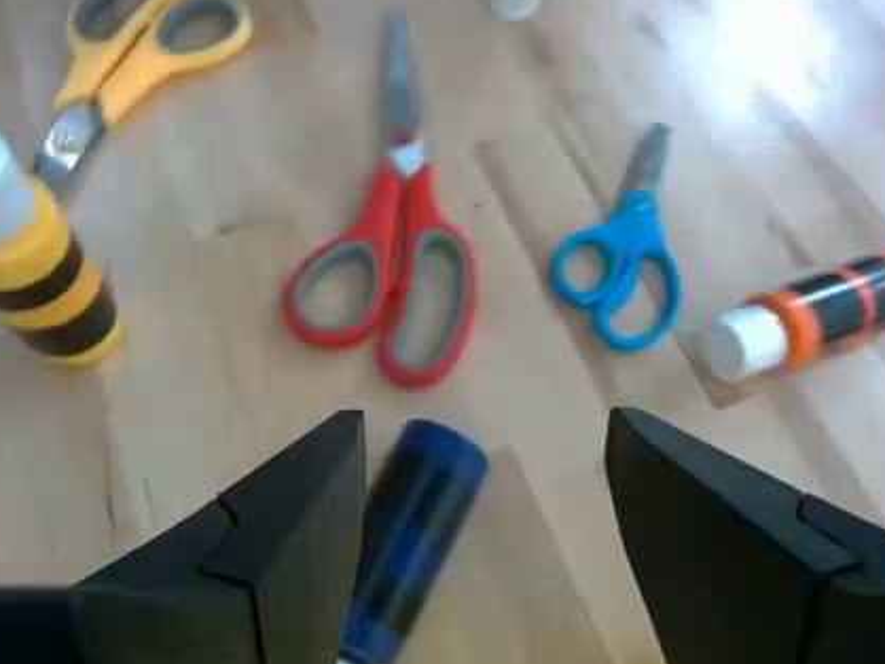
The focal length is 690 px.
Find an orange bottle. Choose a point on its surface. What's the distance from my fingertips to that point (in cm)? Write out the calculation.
Where the fingertips would meet: at (503, 447), depth ≈ 10.9 cm
Orange bottle: at (809, 320), depth ≈ 27.2 cm
Ahead = object depth - fingertip depth = 27.2 - 10.9 = 16.3 cm
Right of the fingertips ≈ 13.7 cm
Down from the fingertips ≈ -2.2 cm
Straight-line distance = √(ahead² + right² + down²) = √(16.3² + 13.7² + (-2.2)²) = 21.4 cm
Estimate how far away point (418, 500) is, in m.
0.221
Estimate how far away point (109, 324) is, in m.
0.245
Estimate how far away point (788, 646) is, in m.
0.062
